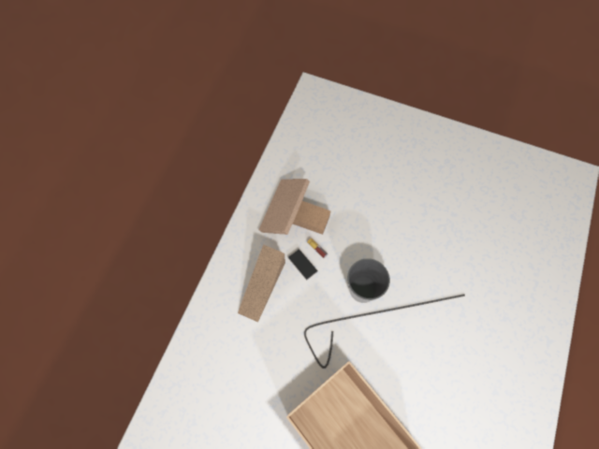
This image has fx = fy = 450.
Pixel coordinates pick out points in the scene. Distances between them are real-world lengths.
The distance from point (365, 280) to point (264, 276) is 20.9 cm.
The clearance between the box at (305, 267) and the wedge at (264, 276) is 1.0 cm.
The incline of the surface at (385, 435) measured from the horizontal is 0°.
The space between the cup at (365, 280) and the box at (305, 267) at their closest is 6.9 cm.
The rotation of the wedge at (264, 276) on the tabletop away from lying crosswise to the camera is 67°.
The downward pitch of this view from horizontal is 68°.
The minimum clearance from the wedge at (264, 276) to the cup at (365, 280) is 13.0 cm.
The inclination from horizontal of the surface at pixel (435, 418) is 0°.
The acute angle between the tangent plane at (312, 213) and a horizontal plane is 0°.
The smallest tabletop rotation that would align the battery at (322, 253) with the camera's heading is 45°.
